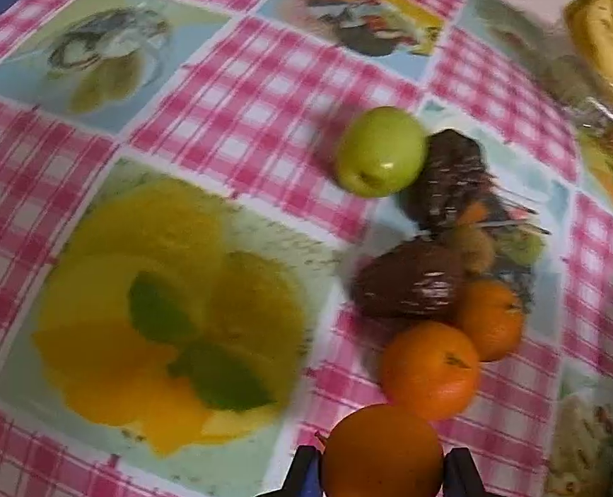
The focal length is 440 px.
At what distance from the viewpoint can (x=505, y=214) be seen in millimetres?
230

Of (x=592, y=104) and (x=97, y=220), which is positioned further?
(x=592, y=104)

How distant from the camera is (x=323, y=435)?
0.154 metres

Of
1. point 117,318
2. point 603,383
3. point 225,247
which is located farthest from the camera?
point 603,383

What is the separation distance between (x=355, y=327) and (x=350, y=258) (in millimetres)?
32

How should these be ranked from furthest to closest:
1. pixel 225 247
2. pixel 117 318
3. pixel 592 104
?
pixel 592 104
pixel 225 247
pixel 117 318

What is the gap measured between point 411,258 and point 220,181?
0.294ft

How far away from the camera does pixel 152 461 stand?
134mm

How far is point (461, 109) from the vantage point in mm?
254

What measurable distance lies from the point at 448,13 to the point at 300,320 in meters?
0.306

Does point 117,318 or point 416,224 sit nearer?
point 117,318

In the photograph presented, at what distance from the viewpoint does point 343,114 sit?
0.228m

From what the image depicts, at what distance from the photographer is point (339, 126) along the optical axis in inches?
8.81

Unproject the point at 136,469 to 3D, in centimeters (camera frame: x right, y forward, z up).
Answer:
(-6.4, 13.1, -7.4)

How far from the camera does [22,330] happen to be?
0.467 feet

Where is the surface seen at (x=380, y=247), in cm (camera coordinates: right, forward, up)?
(3.3, 19.8, 0.1)

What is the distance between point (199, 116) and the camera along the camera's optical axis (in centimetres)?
20.6

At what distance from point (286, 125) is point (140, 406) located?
0.147 m

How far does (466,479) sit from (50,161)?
20.6 centimetres

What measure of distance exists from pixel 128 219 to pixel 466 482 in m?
0.158

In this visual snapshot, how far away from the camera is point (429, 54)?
0.273 meters

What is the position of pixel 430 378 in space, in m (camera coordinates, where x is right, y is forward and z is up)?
(0.044, 0.145, -0.046)

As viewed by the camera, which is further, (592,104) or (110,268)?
(592,104)
